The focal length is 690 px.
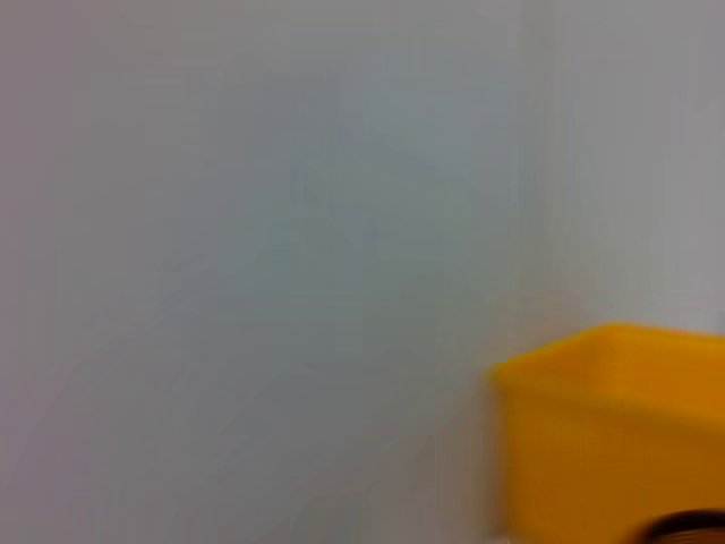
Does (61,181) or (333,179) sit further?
(333,179)

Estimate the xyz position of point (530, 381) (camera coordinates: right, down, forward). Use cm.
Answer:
(11.0, 6.7, 43.5)

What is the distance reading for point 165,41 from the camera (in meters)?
0.276

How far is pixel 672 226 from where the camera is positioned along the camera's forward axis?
0.609 meters

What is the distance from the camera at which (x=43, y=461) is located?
0.262m

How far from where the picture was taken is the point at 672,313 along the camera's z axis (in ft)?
2.063

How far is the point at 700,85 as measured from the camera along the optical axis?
612 millimetres

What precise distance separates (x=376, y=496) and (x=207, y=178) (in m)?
0.204

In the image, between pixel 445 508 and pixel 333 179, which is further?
pixel 445 508

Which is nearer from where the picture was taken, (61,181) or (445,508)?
(61,181)

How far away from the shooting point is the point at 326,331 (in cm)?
35.1

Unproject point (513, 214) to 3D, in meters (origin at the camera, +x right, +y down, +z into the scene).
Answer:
(0.103, -0.039, 0.449)

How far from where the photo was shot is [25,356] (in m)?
0.254

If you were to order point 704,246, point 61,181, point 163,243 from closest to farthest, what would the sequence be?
1. point 61,181
2. point 163,243
3. point 704,246

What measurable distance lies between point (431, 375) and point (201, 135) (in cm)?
20.1

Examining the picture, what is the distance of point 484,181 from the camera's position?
0.425 meters

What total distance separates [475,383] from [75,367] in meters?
0.256

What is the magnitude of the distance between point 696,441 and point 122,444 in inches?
11.01

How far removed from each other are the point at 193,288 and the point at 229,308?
21mm

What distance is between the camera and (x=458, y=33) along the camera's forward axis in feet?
1.286

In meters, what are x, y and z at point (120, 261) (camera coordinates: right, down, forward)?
(-0.092, -0.005, 0.274)

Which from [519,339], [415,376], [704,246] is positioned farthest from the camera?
[704,246]

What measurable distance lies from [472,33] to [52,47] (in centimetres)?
24.0
